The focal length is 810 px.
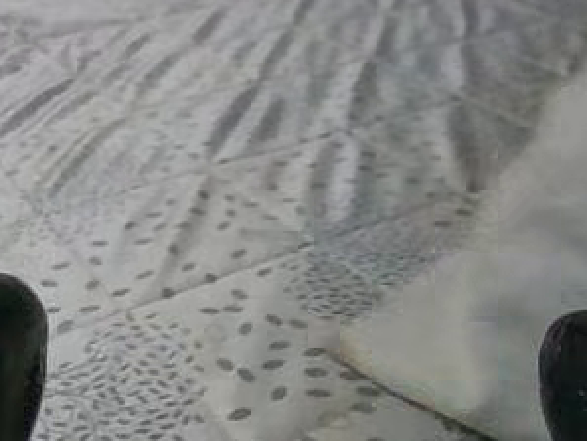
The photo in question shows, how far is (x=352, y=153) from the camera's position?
48.0cm

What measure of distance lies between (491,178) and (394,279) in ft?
0.395

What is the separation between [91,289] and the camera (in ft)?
1.175

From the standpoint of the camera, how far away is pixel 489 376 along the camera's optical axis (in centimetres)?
26.9

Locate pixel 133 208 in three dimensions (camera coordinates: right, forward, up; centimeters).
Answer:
(-8.5, 42.1, 0.6)

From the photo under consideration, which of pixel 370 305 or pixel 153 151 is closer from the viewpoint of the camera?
pixel 370 305

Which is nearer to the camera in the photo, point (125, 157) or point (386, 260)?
point (386, 260)

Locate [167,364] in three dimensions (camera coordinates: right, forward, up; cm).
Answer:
(-5.0, 31.2, -5.7)

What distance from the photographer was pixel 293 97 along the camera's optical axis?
0.553 m

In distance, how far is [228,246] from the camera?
1.277ft

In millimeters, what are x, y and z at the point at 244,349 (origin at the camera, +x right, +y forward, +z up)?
(-20, 321, -52)

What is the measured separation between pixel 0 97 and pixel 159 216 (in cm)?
21.9

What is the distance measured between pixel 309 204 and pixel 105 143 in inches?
5.78

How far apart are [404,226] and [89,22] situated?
42.2 centimetres

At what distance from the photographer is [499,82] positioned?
0.579 metres

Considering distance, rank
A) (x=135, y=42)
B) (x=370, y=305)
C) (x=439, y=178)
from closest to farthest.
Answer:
1. (x=370, y=305)
2. (x=439, y=178)
3. (x=135, y=42)

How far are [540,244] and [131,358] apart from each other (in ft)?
0.529

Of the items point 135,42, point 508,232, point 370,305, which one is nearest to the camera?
point 508,232

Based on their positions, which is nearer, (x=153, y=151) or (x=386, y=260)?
(x=386, y=260)

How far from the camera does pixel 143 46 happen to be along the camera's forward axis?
2.144 ft

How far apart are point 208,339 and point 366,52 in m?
0.365

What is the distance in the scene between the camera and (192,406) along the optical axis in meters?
0.292

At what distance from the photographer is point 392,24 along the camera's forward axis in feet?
2.264
